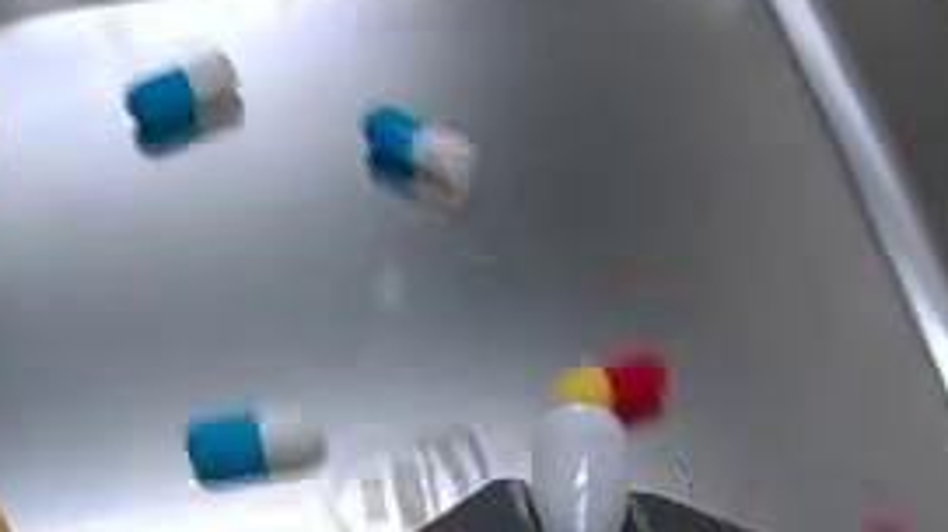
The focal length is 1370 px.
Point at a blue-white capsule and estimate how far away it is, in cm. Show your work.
Position in the image: (169, 106)
Edges: (133, 121), (236, 76)
Size in pixels = √((236 − 133)² + (121 − 76)²) = 112 px
Actual size ≈ 2.1 cm
Depth = focal length × actual size ÷ size in pixels = 1370 × 2.1 ÷ 112 = 25.7 cm
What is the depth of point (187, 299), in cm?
22.1
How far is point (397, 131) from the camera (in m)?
0.234
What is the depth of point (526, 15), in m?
0.257
